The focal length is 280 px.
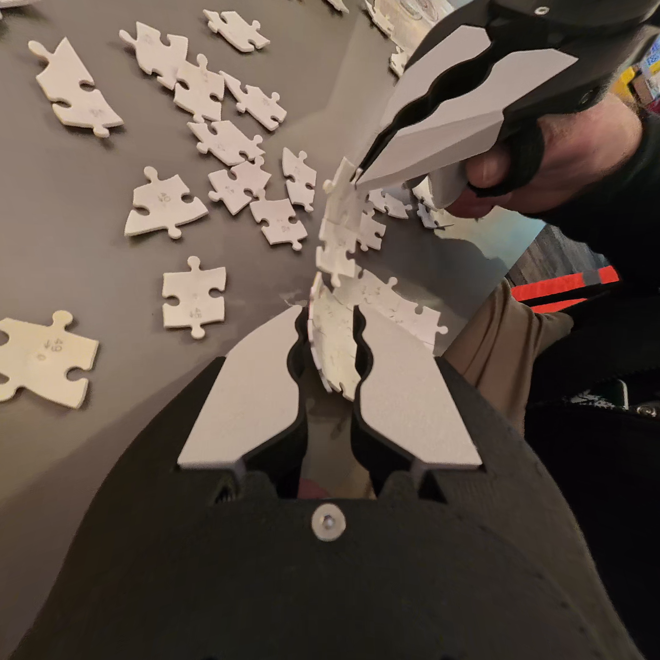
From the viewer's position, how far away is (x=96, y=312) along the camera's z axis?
0.114 metres

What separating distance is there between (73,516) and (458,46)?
0.849ft

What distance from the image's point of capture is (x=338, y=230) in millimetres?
137

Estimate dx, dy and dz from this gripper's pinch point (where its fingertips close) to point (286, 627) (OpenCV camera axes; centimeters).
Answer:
(-0.6, 5.1, -10.5)

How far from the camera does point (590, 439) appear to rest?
21.0 centimetres

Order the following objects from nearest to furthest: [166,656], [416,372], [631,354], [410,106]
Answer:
[166,656] < [416,372] < [410,106] < [631,354]

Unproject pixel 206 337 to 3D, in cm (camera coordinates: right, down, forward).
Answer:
(-6.0, 0.3, 13.4)

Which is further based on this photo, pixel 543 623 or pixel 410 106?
pixel 410 106

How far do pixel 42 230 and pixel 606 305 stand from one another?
0.476m

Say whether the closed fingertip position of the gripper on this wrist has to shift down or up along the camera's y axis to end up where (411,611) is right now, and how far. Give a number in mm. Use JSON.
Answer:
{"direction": "down", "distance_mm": 50}

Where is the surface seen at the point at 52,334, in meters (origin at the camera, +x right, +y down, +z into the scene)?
(-0.105, 0.002, 0.104)

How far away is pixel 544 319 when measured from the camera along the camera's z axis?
1.169 feet

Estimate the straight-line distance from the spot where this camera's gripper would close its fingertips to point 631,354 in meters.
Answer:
0.260

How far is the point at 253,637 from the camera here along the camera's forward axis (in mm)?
38

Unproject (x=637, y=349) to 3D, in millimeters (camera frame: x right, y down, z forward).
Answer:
(251, 16, 226)

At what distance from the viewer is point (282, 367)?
0.088 meters

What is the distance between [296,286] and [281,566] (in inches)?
5.45

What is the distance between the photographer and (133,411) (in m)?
0.113

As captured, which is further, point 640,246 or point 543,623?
point 640,246

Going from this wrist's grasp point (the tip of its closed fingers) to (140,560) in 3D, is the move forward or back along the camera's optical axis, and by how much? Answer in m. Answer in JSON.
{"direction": "back", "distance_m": 0.098}

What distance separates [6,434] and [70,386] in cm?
2.2

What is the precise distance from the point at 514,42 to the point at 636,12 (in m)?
0.043

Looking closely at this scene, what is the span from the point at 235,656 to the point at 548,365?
0.336 metres

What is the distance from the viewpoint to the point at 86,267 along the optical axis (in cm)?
11.6

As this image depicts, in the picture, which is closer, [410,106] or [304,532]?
[304,532]

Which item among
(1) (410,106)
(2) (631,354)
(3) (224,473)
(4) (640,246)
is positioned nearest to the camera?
(3) (224,473)

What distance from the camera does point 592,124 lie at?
14.7cm
